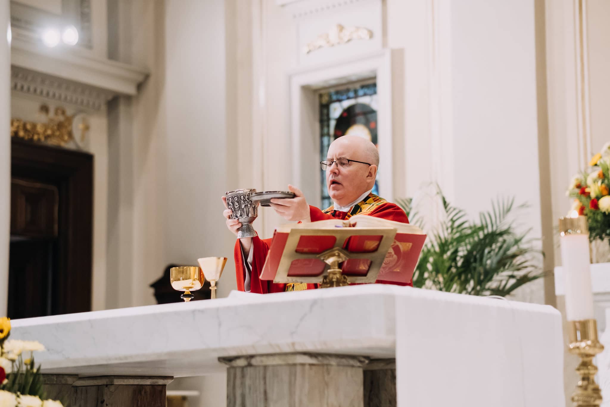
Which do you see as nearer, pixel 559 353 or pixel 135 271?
pixel 559 353

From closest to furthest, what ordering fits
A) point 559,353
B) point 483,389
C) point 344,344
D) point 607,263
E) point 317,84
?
point 344,344, point 483,389, point 559,353, point 607,263, point 317,84

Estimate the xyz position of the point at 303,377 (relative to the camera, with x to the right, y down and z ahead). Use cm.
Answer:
(0, 41, 367)

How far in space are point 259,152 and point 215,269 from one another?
869cm

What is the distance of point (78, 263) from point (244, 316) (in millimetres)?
10803

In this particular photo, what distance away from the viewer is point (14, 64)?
12.9 meters

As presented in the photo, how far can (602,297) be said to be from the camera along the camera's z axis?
7785 millimetres

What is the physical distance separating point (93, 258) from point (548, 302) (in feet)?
17.4

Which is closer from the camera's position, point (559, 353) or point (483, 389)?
point (483, 389)

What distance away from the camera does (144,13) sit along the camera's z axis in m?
15.3

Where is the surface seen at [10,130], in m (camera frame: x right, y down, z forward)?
(-2.39, -0.59, 12.51)

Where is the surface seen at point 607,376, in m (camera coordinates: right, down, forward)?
(1.49, 0.85, 7.60)

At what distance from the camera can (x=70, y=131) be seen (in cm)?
1427

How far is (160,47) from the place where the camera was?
1509 cm

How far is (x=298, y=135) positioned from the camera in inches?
535

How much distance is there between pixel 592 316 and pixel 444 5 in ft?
28.7

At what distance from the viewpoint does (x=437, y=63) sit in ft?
39.9

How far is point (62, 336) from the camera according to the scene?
4.27 meters

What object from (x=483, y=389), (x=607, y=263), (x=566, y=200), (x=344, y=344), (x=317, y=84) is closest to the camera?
(x=344, y=344)

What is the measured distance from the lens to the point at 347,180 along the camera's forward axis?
6789 mm

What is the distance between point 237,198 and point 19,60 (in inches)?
317

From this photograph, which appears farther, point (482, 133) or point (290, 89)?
point (290, 89)

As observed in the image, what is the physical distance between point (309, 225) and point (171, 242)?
10.2 metres
